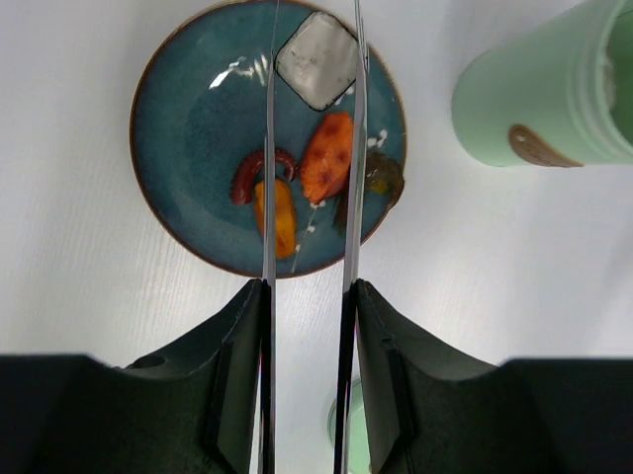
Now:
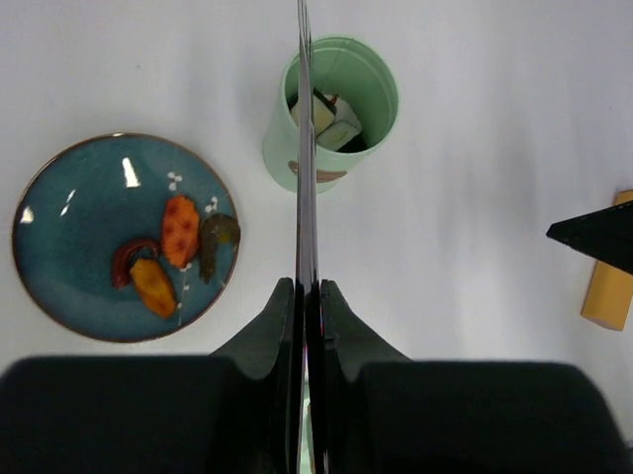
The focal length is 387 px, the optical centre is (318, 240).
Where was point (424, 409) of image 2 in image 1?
on the gripper
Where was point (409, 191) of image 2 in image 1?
[603, 204]
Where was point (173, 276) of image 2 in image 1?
[300, 209]
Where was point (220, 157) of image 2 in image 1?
[403, 79]
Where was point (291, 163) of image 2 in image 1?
[516, 127]
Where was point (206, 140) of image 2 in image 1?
[394, 50]
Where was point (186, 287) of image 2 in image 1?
[310, 228]
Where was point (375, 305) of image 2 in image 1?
[503, 322]
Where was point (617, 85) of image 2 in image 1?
out of view
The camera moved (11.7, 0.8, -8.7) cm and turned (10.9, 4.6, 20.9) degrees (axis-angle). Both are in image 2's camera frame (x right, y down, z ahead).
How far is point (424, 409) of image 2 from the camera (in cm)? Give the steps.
Match in image 1: it moves with the camera, so can't triangulate
Estimated depth ≈ 3.3 cm
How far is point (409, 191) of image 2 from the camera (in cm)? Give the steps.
Match in image 1: (603, 204)
Lens distortion: small
With the camera's turn undone = (603, 204) rotated by (-10.9, -4.6, -20.9) degrees = (537, 189)
Parallax in x = 537 - 409 = 128 px
Pixels from centre = 537 - 318 = 219 px
Depth = (focal length · move right - pixels from centre · move ahead) / parallax = (387 · 11.7 - 219 · (-8.7)) / 128 = (4527.9 - (-1905.3)) / 128 = 6433.2 / 128 = 50.3 cm
